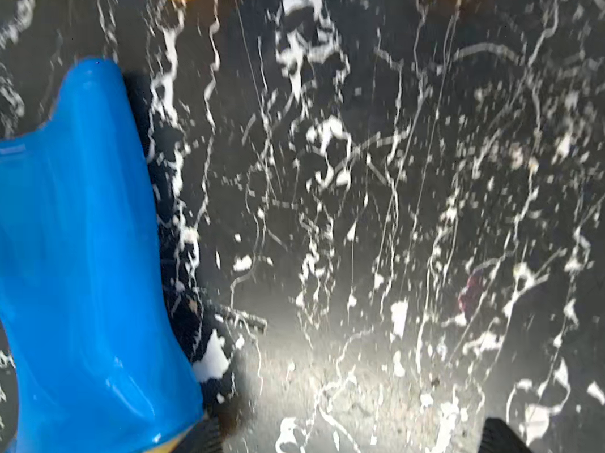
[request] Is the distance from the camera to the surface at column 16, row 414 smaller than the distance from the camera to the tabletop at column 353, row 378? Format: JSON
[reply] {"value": false}
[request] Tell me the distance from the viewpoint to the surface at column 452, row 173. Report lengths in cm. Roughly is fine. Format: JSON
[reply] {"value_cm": 21}
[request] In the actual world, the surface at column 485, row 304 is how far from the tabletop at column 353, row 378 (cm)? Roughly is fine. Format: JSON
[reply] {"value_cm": 9}
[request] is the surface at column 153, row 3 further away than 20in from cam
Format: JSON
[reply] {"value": false}
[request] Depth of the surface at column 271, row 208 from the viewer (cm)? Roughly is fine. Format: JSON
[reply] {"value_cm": 26}
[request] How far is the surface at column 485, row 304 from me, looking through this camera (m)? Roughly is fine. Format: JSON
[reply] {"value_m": 0.21}
